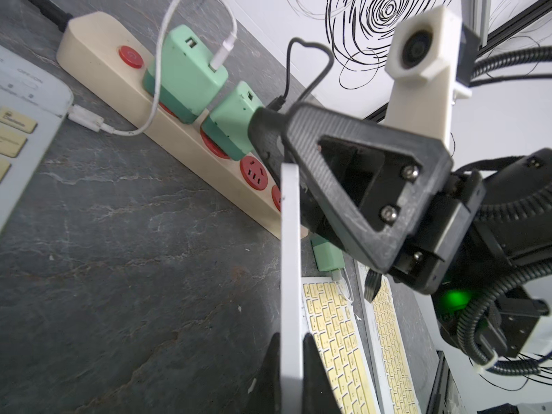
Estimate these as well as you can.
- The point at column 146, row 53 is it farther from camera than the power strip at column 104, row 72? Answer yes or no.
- Yes.
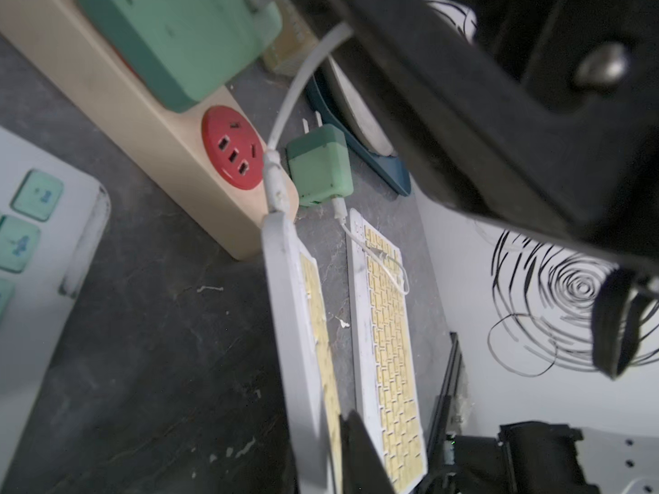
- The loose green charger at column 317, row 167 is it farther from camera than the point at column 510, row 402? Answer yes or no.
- No.
